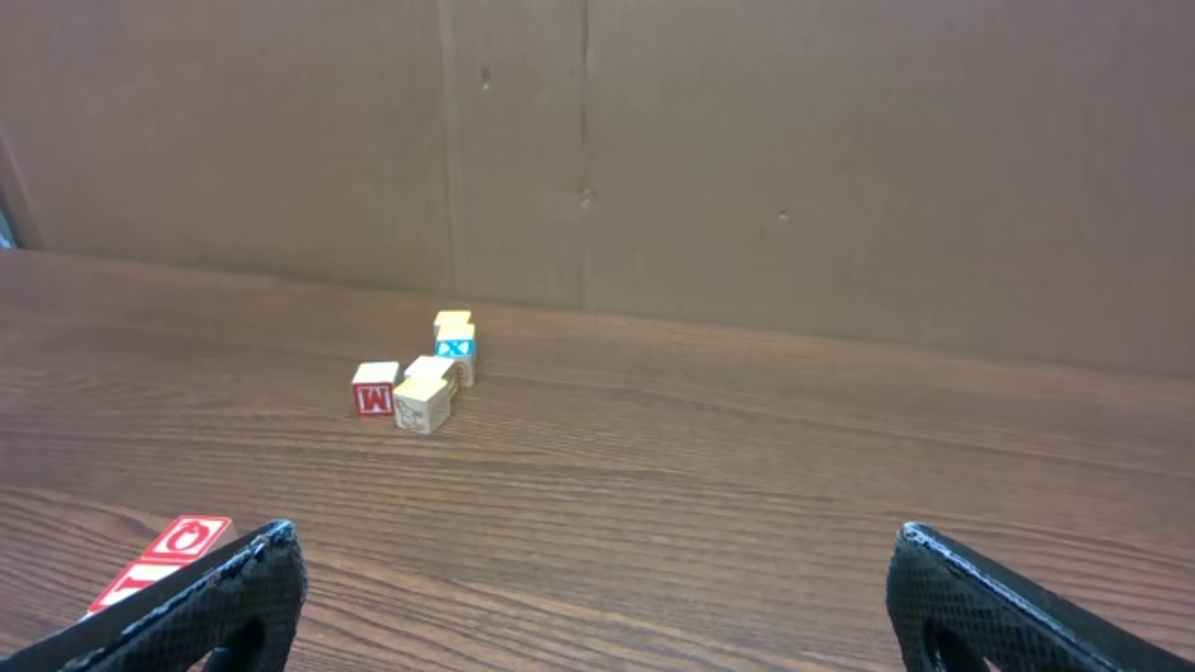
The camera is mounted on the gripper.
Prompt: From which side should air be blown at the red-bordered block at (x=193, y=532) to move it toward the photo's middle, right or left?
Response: left

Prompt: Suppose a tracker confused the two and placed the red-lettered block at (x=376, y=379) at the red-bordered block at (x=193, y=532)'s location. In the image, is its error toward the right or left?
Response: left

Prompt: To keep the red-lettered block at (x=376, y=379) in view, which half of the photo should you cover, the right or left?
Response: right

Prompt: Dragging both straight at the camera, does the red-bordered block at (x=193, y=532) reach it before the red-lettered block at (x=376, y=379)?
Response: yes

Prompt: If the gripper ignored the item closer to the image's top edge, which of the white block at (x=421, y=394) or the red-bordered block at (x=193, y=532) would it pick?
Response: the red-bordered block

